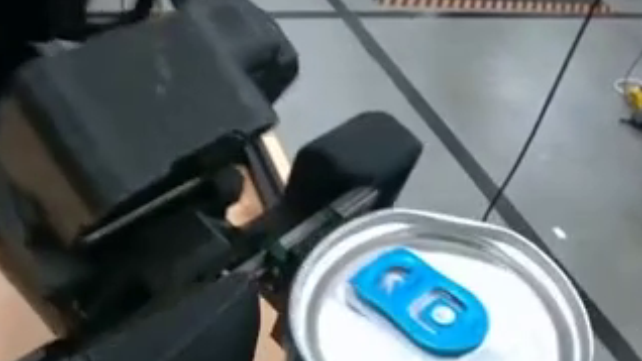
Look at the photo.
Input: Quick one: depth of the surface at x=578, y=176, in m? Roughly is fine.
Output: Looks like 2.1 m.
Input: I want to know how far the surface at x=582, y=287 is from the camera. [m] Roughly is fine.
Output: 1.7 m.
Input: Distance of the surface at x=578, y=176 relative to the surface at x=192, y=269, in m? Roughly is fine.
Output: Estimated: 2.1 m.
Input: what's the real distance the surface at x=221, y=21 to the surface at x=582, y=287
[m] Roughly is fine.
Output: Just about 1.7 m.
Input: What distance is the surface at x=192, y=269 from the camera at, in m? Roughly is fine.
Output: Looks like 0.2 m.
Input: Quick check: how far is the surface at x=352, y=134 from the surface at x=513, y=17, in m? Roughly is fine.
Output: Somewhere around 3.2 m.
